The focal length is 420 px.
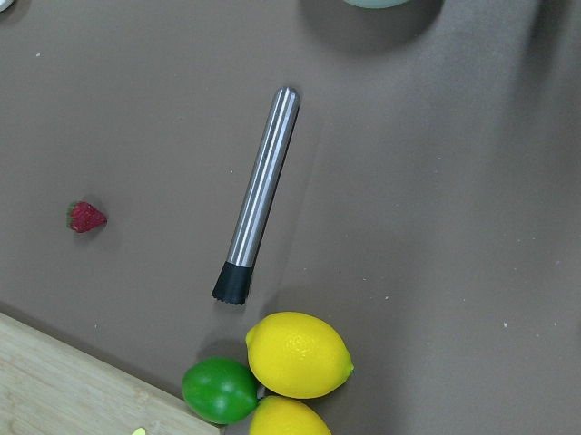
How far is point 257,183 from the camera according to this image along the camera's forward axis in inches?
15.21

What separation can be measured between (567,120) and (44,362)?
545 mm

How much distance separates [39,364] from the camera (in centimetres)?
43.7

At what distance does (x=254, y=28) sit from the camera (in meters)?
0.42

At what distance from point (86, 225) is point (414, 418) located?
36.1 centimetres

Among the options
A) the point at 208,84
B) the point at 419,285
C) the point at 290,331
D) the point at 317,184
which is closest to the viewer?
the point at 290,331

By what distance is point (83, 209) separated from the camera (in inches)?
16.78

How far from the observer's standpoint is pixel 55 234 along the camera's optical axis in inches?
18.16

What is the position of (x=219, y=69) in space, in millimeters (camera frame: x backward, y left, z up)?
(-426, 73, 149)

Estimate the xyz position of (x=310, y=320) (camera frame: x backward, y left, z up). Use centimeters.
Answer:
(-34.9, -1.5, -8.7)

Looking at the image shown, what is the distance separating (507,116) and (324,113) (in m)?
0.16

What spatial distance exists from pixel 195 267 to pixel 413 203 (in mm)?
217

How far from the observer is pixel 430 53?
14.83 inches

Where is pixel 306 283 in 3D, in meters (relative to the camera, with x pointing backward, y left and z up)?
(-0.389, -0.014, -0.062)

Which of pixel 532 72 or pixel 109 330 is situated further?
pixel 109 330

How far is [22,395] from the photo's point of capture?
43.9cm

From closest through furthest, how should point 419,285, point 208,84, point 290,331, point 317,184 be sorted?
point 290,331
point 419,285
point 317,184
point 208,84

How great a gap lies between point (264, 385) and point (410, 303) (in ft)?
0.47

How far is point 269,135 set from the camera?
15.26 inches

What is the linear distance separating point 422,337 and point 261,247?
0.540 ft

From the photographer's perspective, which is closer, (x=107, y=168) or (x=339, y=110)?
(x=339, y=110)

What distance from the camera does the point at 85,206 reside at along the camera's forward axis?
1.410ft

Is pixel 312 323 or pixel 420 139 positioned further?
pixel 420 139
